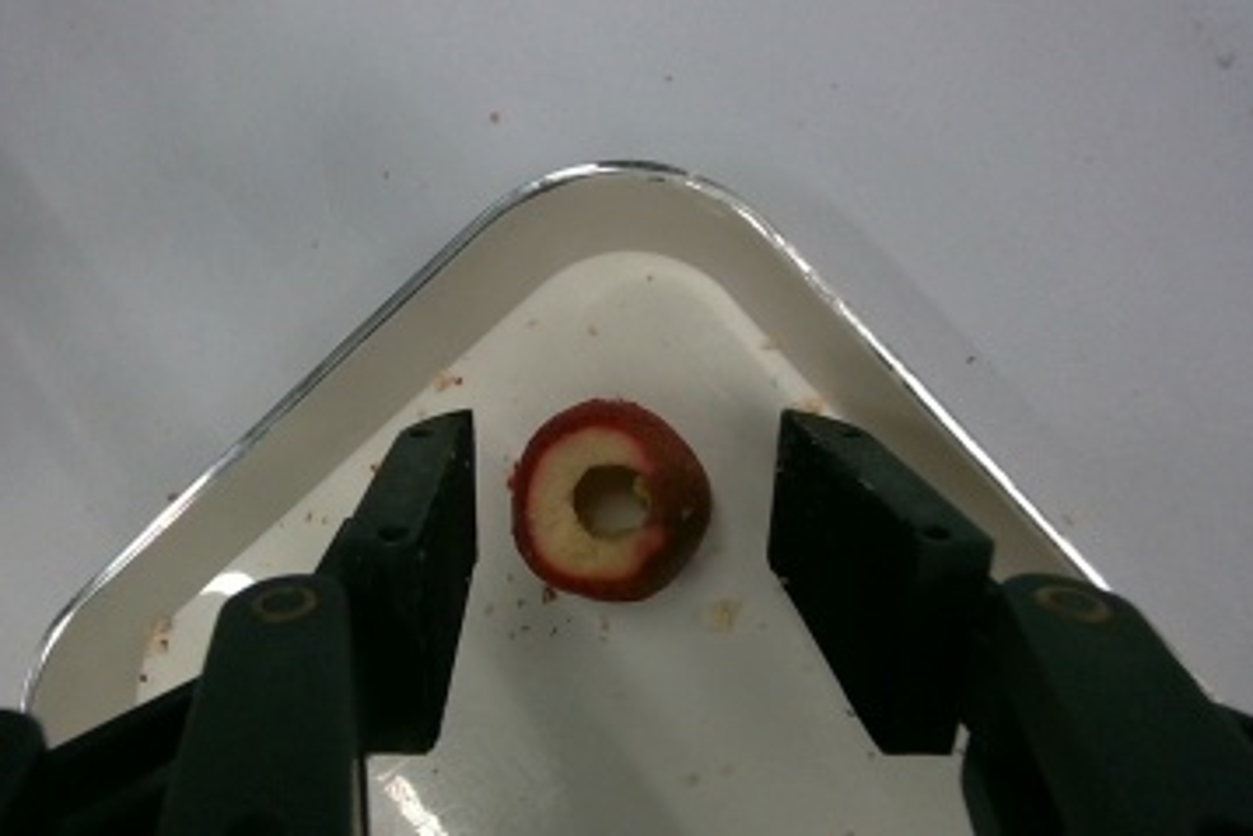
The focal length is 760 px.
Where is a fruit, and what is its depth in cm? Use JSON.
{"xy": [607, 477], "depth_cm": 10.7}
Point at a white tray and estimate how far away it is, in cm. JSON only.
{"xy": [649, 718], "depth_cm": 12.0}
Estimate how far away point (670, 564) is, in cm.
10.6
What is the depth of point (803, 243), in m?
0.121
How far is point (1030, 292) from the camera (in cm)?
11.4
